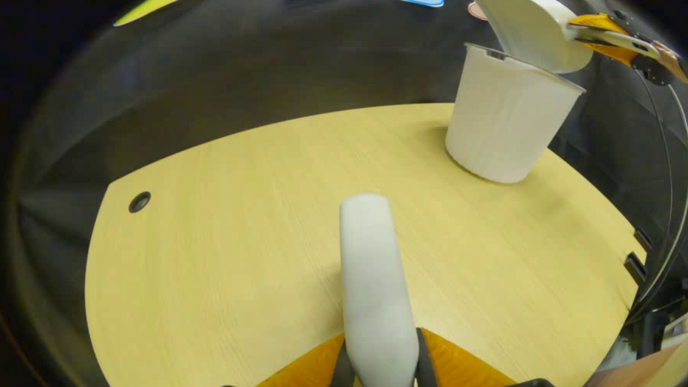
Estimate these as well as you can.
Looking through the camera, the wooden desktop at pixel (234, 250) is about 11.7 inches away.
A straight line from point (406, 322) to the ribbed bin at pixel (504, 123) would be 14.1 inches long.
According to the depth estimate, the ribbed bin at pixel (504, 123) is 12.2 inches from the camera.
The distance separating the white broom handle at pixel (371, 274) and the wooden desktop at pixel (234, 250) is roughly 9.4 inches.
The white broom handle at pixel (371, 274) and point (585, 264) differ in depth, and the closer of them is the white broom handle at pixel (371, 274).
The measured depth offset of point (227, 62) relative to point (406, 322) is 10.4 inches.
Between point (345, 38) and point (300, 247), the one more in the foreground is point (300, 247).
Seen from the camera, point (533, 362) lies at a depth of 6.0 inches.
